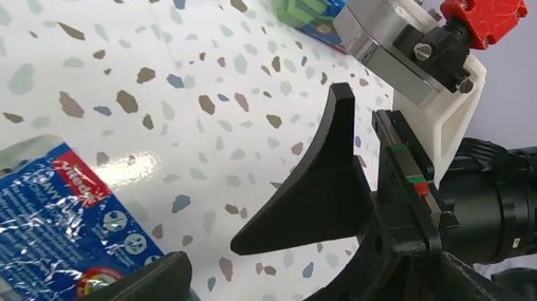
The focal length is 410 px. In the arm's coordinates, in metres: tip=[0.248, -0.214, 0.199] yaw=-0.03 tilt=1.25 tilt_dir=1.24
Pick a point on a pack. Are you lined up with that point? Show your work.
Pack: pixel (62, 231)
Spot straight below the gripper: (125, 286)
Error right in the image ≈ -0.057 m
Error up in the image ≈ 0.020 m
Image right, in the arm's axes = (cos(yaw), sin(yaw)) = (cos(-0.03), sin(-0.03)) = (1.000, -0.030)
Image up, in the arm's axes = (-sin(yaw), cos(yaw)) = (0.030, 1.000)
Move = error right × image right + error up × image up = -0.057 × (1.000, -0.030) + 0.020 × (0.030, 1.000) = (-0.056, 0.022) m
Target = tip + move = (0.248, -0.214) + (-0.056, 0.022) = (0.192, -0.192) m
Distance to move = √((-0.056)² + 0.022²) = 0.060 m
Lined up (within 0.02 m)? 0.060 ≥ 0.02, so no
